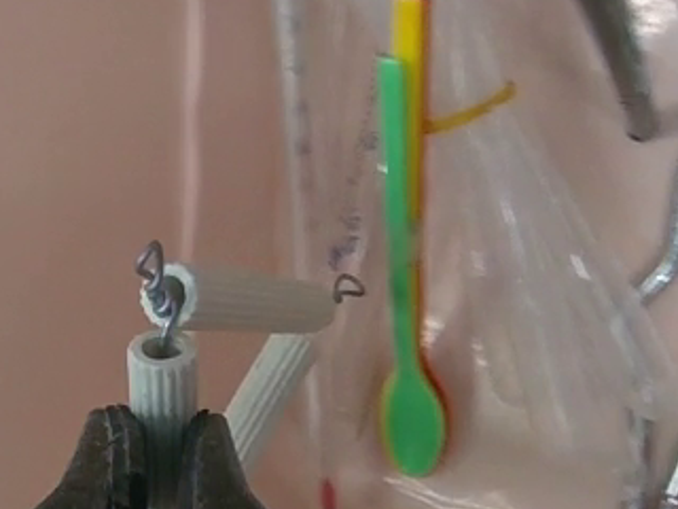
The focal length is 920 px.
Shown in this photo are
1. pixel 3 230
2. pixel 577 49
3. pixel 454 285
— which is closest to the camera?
pixel 3 230

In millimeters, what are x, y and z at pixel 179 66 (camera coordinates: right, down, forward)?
(-37, -43, 209)

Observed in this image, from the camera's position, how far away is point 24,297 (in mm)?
178

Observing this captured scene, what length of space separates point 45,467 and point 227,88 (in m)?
0.098

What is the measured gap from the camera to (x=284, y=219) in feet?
0.792

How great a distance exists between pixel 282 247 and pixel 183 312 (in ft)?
0.350

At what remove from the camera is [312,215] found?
24.2 centimetres

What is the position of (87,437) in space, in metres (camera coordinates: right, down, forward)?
(-0.034, 0.025, 0.121)

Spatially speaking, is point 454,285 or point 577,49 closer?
point 577,49

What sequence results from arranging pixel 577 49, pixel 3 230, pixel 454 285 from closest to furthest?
pixel 3 230 → pixel 577 49 → pixel 454 285

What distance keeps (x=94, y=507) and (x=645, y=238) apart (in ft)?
0.510

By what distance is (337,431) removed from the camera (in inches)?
10.33

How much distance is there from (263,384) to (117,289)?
0.162 ft

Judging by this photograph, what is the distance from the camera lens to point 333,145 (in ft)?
0.773

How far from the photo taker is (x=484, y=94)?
22.4 cm

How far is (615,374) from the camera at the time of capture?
22.4cm

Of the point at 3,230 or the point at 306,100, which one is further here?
the point at 306,100

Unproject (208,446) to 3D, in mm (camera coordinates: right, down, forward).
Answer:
(-18, 26, 120)

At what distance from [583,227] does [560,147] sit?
0.019 metres

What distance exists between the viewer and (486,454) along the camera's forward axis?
0.244 meters

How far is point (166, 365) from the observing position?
5.12 inches

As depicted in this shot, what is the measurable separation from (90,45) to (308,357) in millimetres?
77
